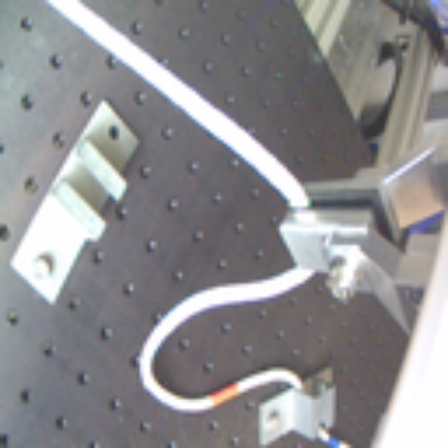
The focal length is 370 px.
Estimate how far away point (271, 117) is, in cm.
28.8
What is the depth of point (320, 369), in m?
0.329
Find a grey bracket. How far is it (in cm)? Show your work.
Pixel: (64, 208)
Edges: (51, 186), (99, 215)
Size in pixels = sqrt((99 - 51)^2 + (215 - 186)^2) = 56 px
Physical size ≈ 2.6 cm
Depth = focal length * physical size / size in pixels = 370 * 2.6 / 56 = 17.2 cm
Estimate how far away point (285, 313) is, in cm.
29.9
